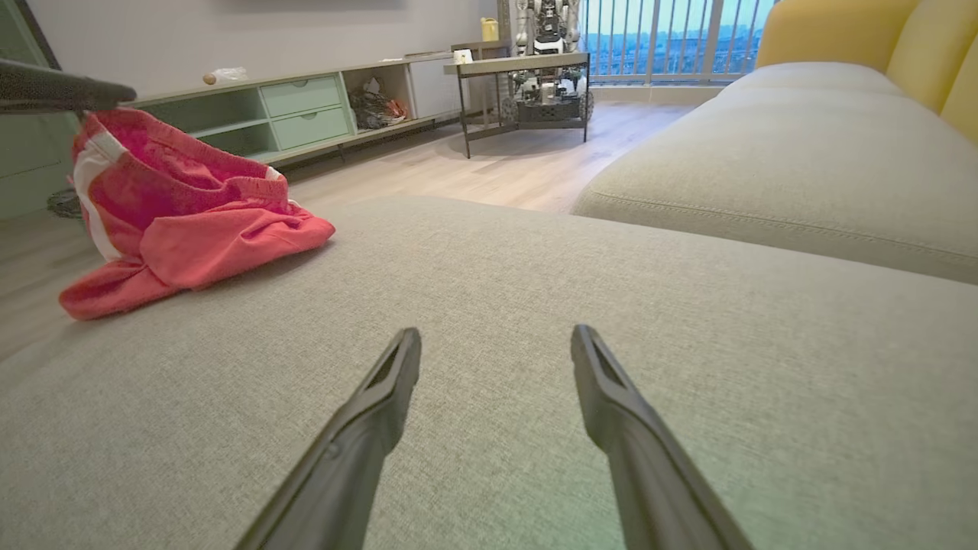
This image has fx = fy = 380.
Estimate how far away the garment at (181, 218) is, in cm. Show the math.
Actual size ≈ 14.7 cm
Endpoints: (150, 114), (203, 287)
Apparent size = sqrt((203 - 150)^2 + (287 - 114)^2) = 181 px
Distance = focal length * actual size / apparent size = 380 * 14.7 / 181 = 30.9 cm
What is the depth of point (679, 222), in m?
0.479
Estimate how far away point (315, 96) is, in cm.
194.6
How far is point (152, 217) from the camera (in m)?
0.315
